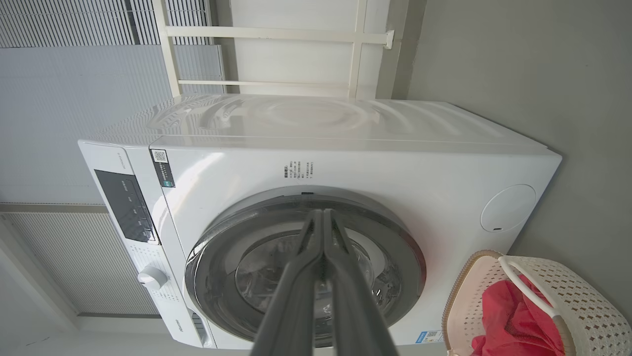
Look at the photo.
distance from camera to the spot at <571, 293>:
31.0 cm.
distance from camera to the spot at <439, 99>:
75.2 cm.
distance from camera to the spot at <189, 35>:
87.7 cm.
distance from camera to the spot at <512, 242>:
46.0 cm.
